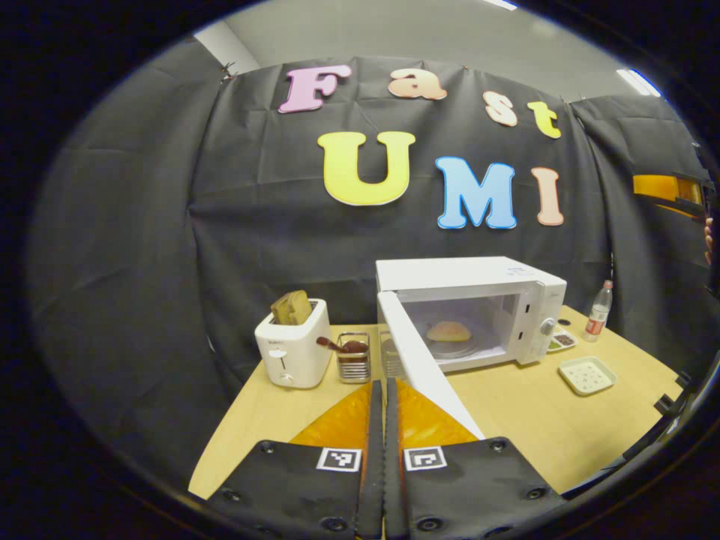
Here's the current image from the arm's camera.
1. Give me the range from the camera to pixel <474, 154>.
It's roughly 73.7 centimetres from the lens.
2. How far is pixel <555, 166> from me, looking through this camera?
It's roughly 73.3 centimetres from the lens.
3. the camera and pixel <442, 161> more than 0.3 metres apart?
Yes
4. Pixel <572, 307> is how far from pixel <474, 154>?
I'd say 97.8 centimetres.
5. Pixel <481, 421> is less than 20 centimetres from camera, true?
No
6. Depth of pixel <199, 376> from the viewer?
Depth: 64.6 centimetres.
